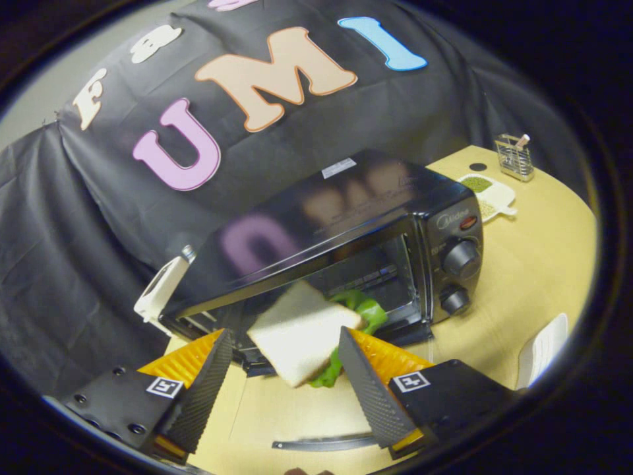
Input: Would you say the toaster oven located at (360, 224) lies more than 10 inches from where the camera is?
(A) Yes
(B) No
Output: B
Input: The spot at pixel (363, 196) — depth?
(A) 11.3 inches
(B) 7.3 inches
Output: B
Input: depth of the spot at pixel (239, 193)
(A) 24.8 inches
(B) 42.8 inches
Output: A
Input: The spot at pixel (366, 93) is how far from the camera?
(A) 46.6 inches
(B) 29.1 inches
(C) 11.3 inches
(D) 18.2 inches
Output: D
